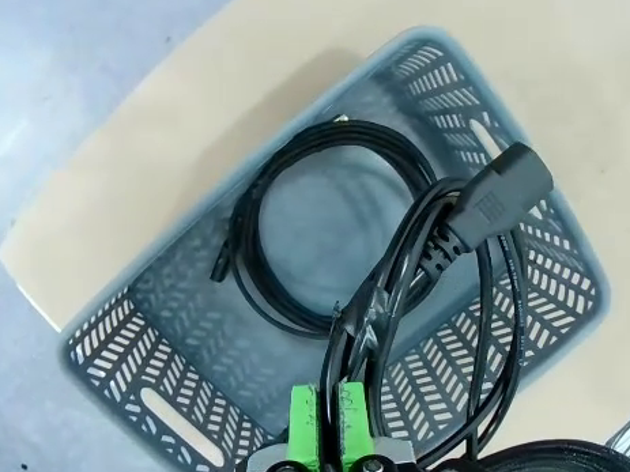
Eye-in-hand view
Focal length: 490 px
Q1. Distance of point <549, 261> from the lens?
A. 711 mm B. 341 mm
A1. B

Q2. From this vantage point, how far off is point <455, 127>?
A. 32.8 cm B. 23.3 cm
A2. A

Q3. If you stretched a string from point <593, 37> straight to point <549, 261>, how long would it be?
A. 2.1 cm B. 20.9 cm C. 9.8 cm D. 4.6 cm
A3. B

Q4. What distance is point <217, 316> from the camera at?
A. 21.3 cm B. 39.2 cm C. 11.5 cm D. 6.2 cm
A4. B

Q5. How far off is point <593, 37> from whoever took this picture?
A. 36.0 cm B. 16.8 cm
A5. A

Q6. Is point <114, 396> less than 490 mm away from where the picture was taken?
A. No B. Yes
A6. B

